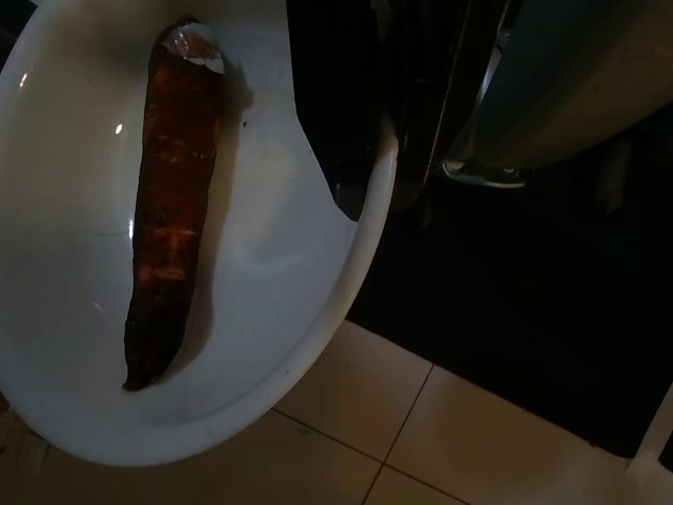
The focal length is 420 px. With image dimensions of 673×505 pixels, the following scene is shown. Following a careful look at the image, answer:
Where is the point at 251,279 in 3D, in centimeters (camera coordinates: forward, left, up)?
(12.7, 2.6, -0.5)

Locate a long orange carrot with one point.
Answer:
(169, 210)

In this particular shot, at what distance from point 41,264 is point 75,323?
0.027 metres

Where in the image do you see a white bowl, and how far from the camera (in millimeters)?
[74,242], 150 millimeters

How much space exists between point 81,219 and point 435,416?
0.643m

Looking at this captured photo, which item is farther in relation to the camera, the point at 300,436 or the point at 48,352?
the point at 300,436

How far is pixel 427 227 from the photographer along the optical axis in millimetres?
660

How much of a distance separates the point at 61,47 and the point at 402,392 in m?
0.639

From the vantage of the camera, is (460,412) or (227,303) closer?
(227,303)

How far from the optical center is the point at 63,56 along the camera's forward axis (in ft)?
0.515

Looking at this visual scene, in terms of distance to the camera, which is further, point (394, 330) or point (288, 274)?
point (394, 330)

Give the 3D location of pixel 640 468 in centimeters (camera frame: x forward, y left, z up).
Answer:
(65.5, -47.7, -32.2)

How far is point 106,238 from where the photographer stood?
14.9 cm

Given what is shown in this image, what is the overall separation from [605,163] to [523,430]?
1.423 feet

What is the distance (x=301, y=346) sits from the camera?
0.079 m

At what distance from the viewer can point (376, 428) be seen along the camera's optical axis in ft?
2.267

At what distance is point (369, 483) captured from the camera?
69.6cm

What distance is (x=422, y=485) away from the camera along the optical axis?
0.688 m

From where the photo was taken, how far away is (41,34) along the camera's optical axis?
0.149 m
